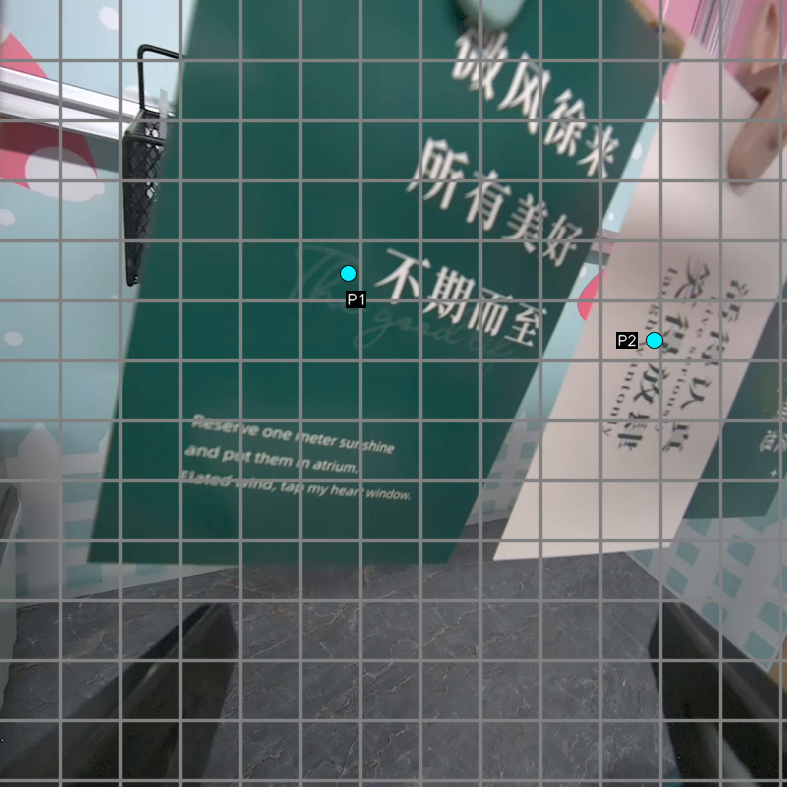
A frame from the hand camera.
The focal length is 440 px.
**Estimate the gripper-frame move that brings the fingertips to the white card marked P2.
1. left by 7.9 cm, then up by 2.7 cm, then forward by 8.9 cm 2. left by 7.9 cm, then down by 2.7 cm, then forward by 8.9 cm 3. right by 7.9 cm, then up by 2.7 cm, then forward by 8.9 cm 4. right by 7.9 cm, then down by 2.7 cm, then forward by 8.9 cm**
3

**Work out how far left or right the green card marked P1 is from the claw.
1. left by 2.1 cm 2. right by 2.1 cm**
1

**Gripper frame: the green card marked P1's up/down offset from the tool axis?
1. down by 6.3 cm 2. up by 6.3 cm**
2

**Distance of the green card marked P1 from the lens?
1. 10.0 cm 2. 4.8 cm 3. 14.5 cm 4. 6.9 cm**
1

